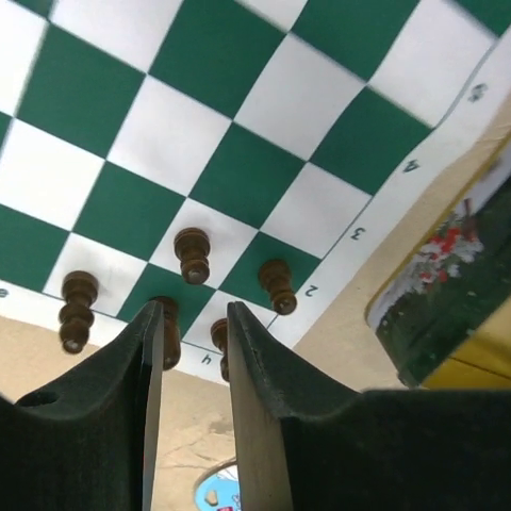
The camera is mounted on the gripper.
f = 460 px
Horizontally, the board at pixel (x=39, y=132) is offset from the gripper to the left.
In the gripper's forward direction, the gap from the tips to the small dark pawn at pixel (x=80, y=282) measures 0.042 meters.
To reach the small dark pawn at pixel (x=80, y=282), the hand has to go left.
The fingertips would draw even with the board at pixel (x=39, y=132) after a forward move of 0.067 meters.
